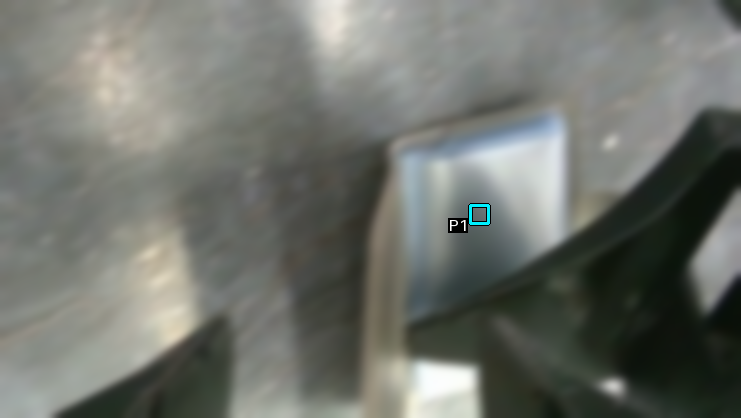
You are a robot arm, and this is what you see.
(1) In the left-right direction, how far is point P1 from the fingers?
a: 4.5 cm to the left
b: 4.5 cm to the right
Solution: b
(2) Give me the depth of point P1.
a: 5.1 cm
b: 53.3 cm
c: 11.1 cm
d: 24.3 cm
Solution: d
